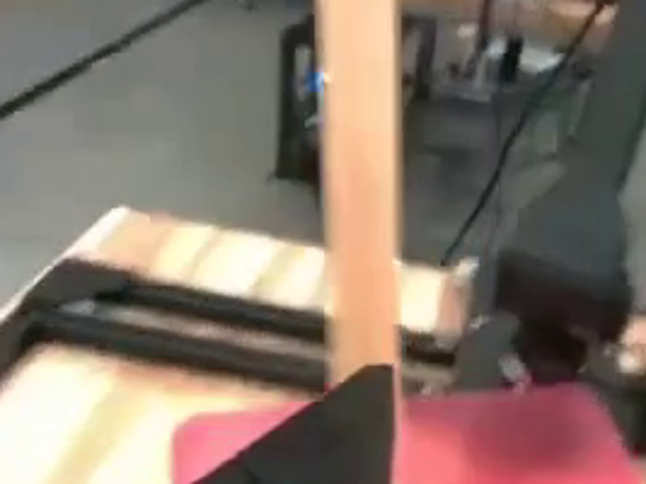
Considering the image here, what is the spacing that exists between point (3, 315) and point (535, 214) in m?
0.39

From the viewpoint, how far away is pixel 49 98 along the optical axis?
308.3 centimetres

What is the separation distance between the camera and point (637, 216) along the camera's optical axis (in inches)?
99.58

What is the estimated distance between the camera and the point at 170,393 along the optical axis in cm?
57.1

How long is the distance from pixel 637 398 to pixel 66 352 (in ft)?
1.35

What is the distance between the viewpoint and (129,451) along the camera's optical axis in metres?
0.53

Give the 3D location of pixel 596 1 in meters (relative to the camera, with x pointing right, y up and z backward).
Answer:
(0.599, 0.533, -1.656)

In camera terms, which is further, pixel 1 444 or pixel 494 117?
pixel 494 117

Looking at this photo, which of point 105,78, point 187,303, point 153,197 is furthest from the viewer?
point 105,78

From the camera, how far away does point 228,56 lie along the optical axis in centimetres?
354.5

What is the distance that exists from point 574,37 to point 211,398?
1344 millimetres

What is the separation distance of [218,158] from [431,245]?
987 mm

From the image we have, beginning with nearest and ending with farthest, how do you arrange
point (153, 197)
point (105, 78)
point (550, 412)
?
point (550, 412) < point (153, 197) < point (105, 78)

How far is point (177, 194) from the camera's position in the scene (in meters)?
2.53

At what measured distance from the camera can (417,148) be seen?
250.6 centimetres

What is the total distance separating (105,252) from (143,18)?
134.63 inches

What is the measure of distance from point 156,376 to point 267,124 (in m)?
2.46

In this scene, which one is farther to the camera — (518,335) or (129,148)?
(129,148)

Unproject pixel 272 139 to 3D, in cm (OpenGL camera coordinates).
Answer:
(-16.5, 36.4, -289.1)

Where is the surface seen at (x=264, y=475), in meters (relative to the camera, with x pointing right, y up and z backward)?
(-0.005, -0.021, -0.073)

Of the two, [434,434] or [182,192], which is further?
[182,192]

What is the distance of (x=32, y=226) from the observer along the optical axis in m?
2.35

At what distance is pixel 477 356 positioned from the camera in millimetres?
547
